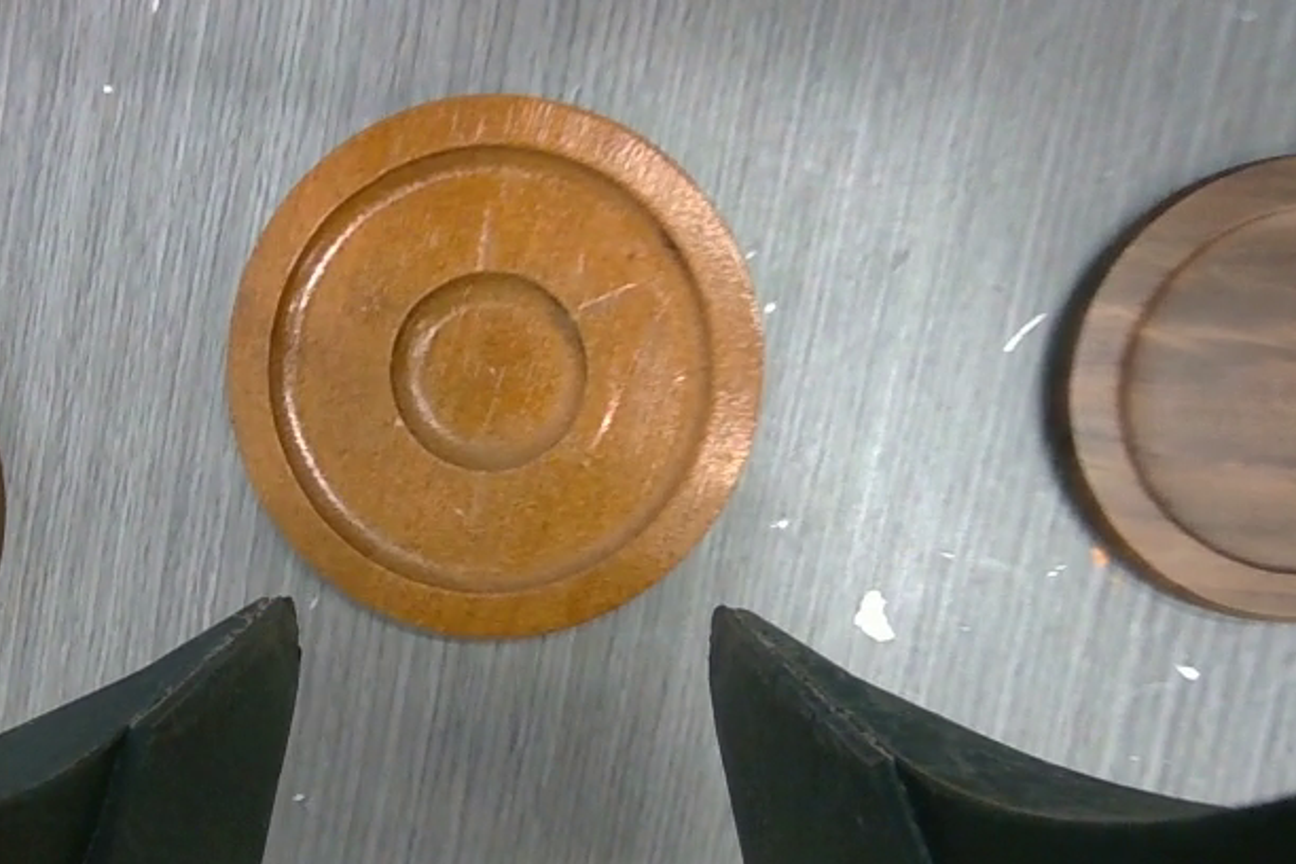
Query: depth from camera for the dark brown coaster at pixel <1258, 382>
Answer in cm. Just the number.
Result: 17.5
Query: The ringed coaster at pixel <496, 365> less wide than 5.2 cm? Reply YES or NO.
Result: NO
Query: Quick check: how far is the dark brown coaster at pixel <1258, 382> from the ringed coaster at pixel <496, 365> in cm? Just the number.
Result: 14.8
